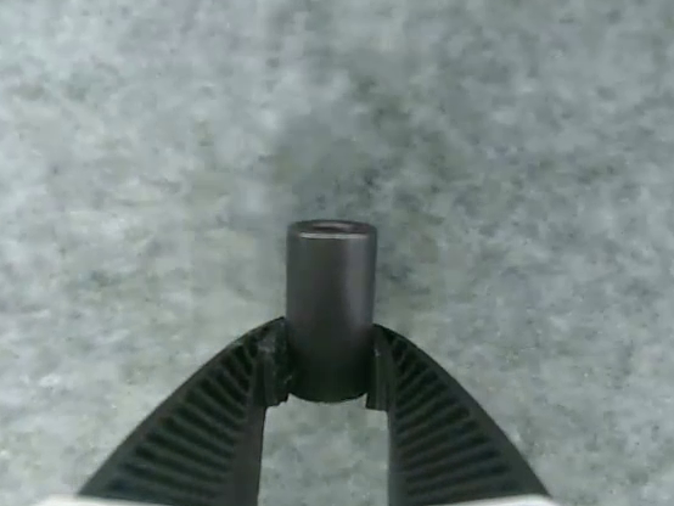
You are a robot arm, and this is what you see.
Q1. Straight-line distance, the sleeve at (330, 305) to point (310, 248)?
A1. I'd say 1.2 centimeters.

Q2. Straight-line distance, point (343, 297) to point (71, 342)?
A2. I'd say 7.1 centimeters.

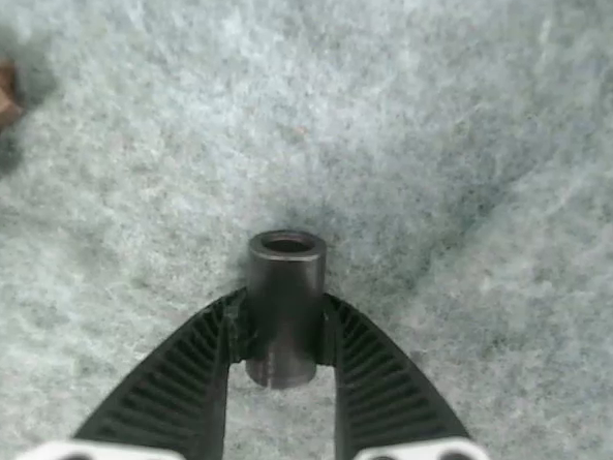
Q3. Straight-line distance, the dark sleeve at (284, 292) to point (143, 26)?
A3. I'd say 6.5 centimeters.

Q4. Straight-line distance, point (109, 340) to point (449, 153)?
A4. I'd say 9.8 centimeters.

